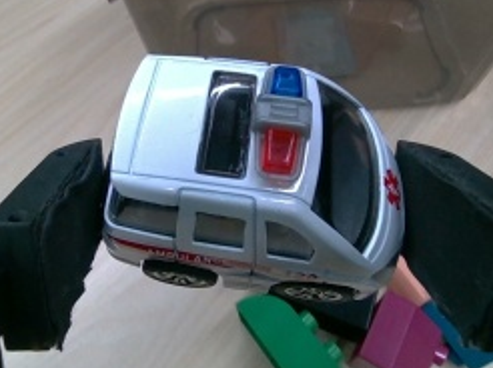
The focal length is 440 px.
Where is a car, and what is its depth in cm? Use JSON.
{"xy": [255, 195], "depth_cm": 8.0}
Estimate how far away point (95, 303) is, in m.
0.234
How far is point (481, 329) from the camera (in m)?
0.072
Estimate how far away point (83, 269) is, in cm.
8.4
